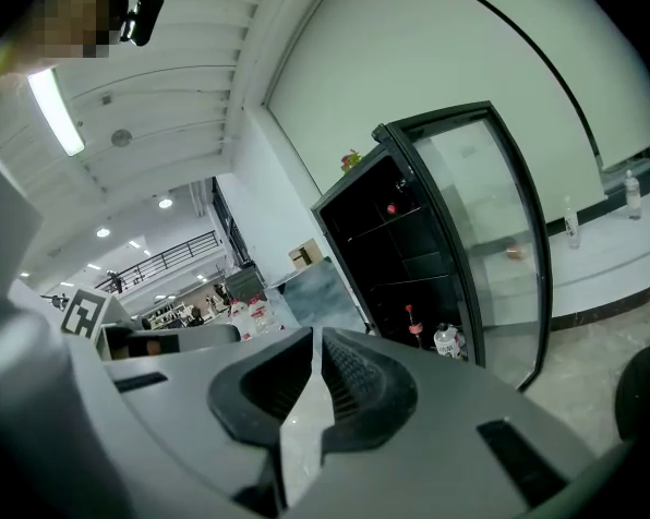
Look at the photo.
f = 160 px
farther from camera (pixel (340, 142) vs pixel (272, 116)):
Pixel (272, 116).
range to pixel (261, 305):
6 feet.
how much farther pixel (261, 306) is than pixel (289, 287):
2 feet.
